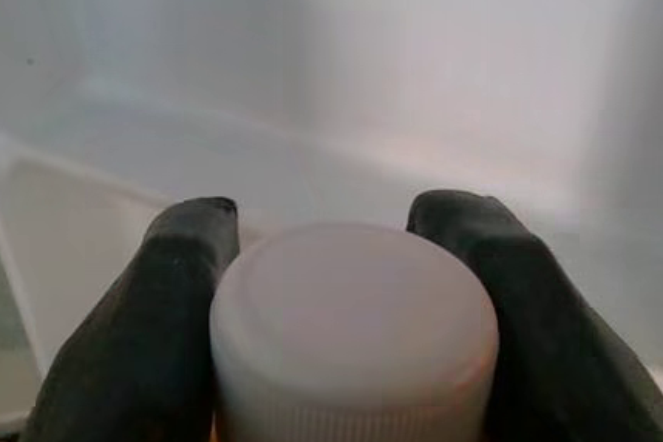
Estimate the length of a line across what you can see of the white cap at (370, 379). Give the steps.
True span ≈ 2.6 cm
Endpoints: (218, 379), (490, 379)
Span in pixels = 490 - 218 = 272 px
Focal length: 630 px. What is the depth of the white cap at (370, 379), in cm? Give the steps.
Distance from the camera = focal length · true span / span in pixels = 630 · 2.6 / 272 = 6.0 cm
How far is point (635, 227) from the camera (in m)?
0.20
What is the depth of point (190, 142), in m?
0.30
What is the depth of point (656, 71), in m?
0.18
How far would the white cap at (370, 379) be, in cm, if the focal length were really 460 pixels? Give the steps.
Distance from the camera = focal length · true span / span in pixels = 460 · 2.6 / 272 = 4.4 cm
